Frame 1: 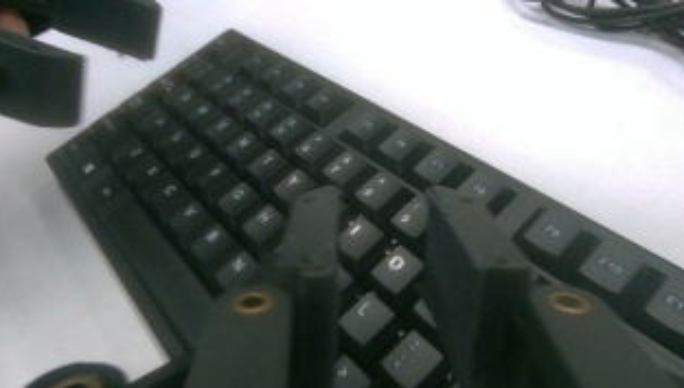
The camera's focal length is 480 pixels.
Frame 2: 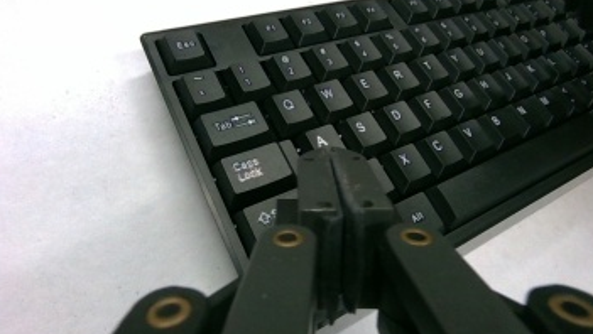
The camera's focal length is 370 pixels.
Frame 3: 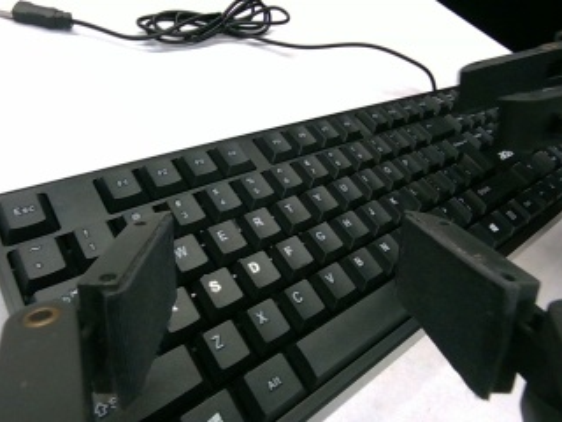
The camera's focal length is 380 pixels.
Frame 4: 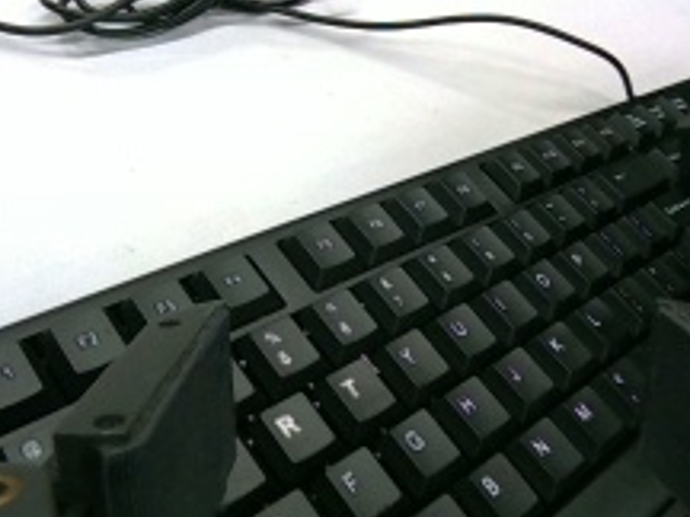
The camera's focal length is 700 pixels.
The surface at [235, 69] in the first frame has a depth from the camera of 25.8 centimeters.
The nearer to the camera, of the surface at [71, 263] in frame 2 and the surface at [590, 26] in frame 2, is the surface at [71, 263] in frame 2.
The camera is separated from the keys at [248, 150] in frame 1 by 20.9 centimeters.
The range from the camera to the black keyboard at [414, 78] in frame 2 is 16.5 centimeters.
